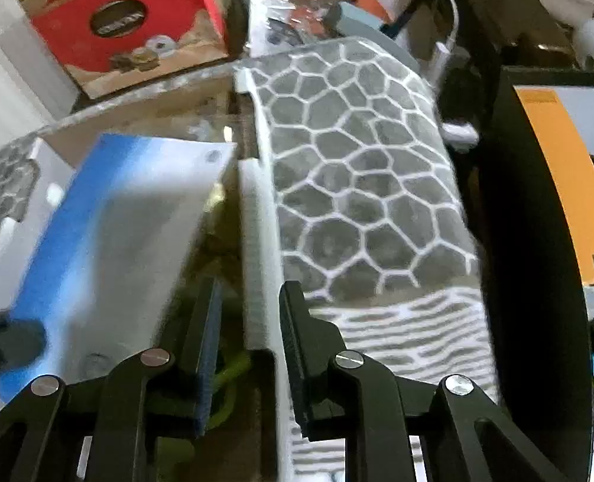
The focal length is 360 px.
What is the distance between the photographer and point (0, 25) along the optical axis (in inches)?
18.13

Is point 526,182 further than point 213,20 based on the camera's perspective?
No

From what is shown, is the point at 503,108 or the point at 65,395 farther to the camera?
the point at 503,108

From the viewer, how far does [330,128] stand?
25.9 cm

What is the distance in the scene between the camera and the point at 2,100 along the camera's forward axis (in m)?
0.456

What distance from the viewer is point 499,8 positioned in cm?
33.4

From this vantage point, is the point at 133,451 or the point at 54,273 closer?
the point at 133,451

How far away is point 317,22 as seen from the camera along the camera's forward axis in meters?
0.592

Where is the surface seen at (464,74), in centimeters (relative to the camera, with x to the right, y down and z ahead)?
(23.3, -21.3, 41.6)

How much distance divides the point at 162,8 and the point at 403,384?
2.167 ft

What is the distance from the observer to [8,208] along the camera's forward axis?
11.56 inches

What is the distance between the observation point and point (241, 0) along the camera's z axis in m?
0.821

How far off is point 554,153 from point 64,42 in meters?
0.756

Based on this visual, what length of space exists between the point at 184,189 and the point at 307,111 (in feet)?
0.469

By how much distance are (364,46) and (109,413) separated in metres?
0.332

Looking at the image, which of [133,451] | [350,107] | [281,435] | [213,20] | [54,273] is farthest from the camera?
[213,20]

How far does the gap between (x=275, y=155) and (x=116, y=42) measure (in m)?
0.529

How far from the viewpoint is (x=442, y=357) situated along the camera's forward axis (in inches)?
6.92

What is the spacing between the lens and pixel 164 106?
21.9 centimetres

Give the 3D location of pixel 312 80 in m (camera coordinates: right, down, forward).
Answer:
(0.016, -0.135, 0.286)

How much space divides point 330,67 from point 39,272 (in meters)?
0.273

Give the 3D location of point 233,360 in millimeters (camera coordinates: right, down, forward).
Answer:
(-24, 49, 140)

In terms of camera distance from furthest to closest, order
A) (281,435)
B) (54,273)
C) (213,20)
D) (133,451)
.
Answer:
(213,20) > (54,273) > (281,435) > (133,451)
